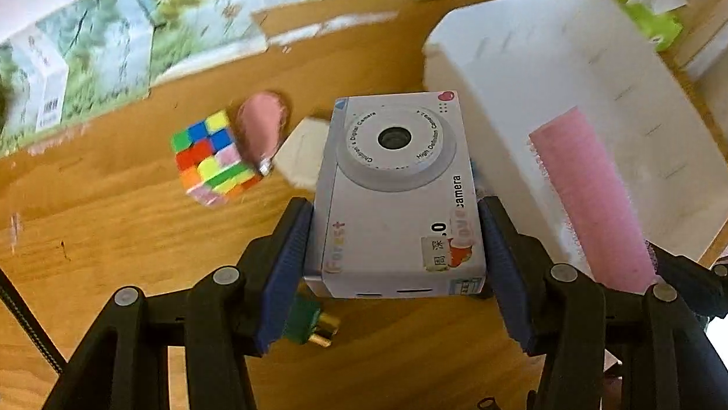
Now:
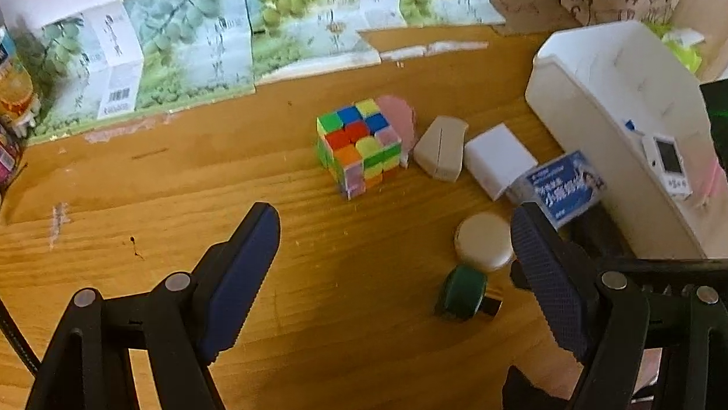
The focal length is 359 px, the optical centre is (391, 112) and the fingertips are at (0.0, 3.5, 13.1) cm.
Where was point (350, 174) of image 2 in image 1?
[197, 194]
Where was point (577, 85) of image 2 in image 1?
[461, 80]
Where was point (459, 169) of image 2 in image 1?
[315, 179]
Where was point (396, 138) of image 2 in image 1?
[236, 158]
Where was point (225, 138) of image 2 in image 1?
[122, 146]
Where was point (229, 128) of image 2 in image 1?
[126, 136]
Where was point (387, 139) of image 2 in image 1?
[227, 160]
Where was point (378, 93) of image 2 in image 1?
[253, 91]
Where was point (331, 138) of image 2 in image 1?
[180, 158]
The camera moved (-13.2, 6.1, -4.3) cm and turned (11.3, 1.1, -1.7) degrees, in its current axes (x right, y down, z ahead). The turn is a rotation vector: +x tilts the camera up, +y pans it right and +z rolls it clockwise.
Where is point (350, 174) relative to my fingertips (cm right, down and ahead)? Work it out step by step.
Same point in image 1: (197, 194)
Lens distortion: too large to triangulate
Estimated depth: about 27.7 cm
Right of the camera = (x - centre x) * depth / focal length = (350 - 391) * 27.7 / 359 = -3.2 cm
Down from the camera = (y - centre y) * depth / focal length = (174 - 112) * 27.7 / 359 = 4.8 cm
From the fingertips = (right, down, depth) - fingertips = (-3.2, 4.8, 27.7) - (0.0, 3.5, 13.1) = (-3.2, 1.3, 14.6) cm
If I closed now, would that point be between the fingertips? no
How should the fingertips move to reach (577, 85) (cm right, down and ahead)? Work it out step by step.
Same point in image 1: (461, 80)
Lens distortion: too large to triangulate
Estimated depth: about 31.6 cm
Right of the camera: about 18.1 cm
Down from the camera: about -2.6 cm
From the fingertips = (right, down, depth) - fingertips = (18.1, -2.6, 31.6) - (0.0, 3.5, 13.1) = (18.1, -6.1, 18.5) cm
If I closed now, would that point be between the fingertips? no
